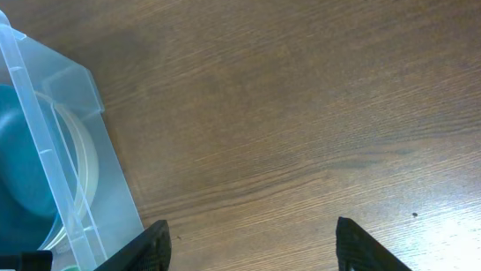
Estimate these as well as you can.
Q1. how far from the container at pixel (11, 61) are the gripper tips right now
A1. 28.6 centimeters

